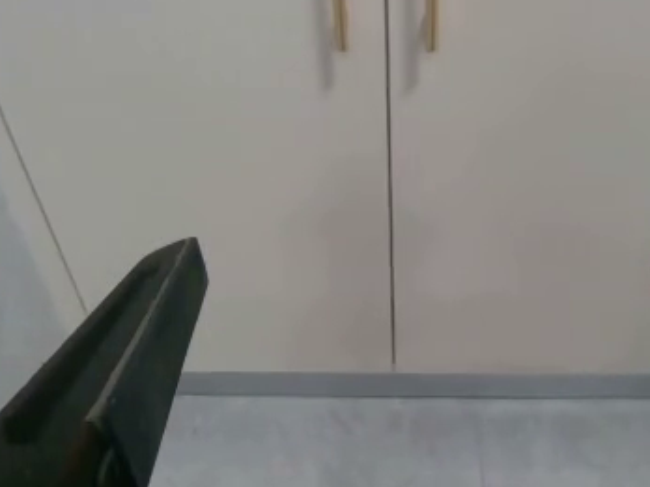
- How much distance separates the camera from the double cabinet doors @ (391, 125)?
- roughly 0.633 meters
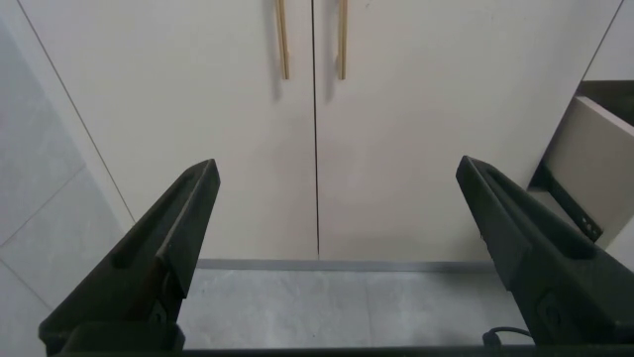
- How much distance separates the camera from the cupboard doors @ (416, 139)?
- roughly 0.554 meters
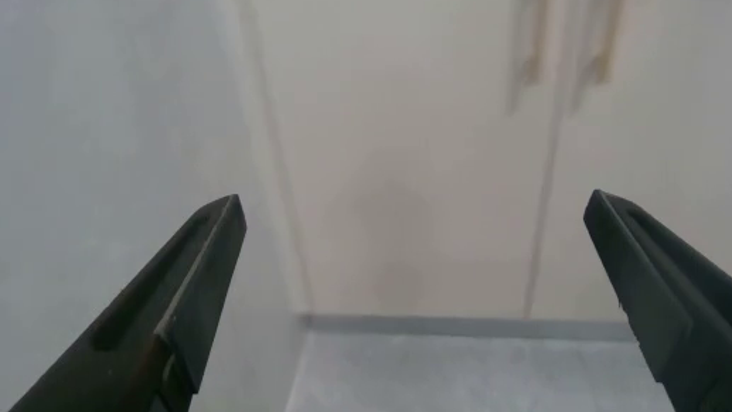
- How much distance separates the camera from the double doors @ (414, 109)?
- roughly 0.647 meters
